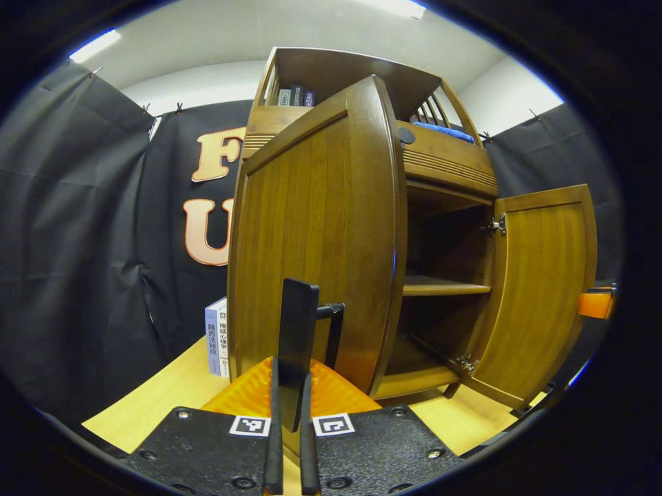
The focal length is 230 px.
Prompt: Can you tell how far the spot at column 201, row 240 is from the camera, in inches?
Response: 32.4

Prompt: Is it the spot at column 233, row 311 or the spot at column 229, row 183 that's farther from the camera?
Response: spot at column 229, row 183

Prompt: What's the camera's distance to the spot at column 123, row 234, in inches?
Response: 25.5

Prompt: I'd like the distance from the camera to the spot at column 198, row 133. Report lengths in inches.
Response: 32.6

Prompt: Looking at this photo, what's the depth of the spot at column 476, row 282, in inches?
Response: 18.7

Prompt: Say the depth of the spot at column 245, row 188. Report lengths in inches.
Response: 13.3

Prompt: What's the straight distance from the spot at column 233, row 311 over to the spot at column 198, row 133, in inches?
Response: 41.6

